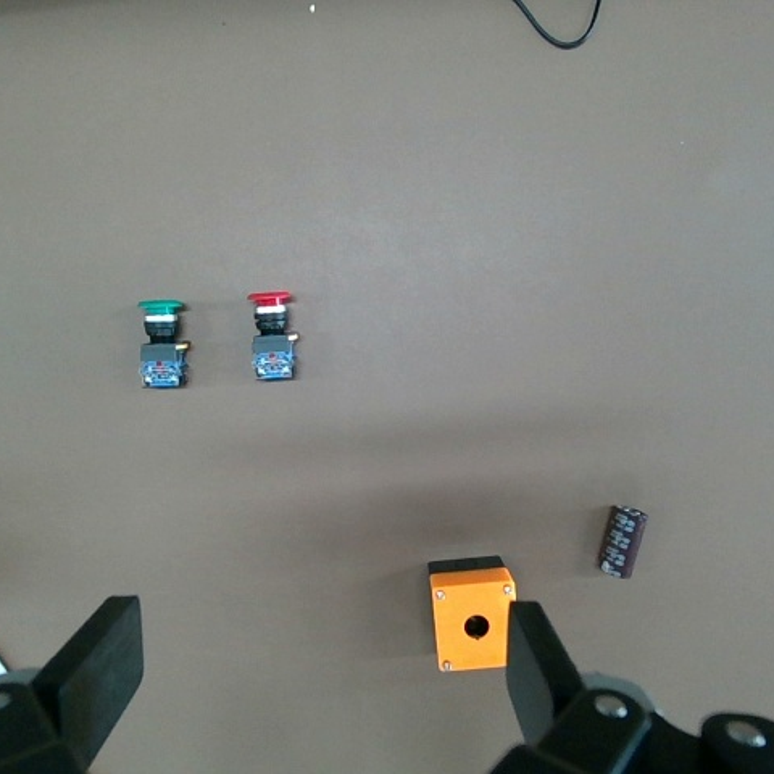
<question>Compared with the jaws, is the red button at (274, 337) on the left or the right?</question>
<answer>left</answer>
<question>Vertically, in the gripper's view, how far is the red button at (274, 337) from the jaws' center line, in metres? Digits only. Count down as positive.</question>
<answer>-0.060</answer>
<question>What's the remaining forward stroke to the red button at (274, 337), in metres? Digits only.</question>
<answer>0.403</answer>
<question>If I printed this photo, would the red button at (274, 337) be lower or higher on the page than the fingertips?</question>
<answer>higher</answer>
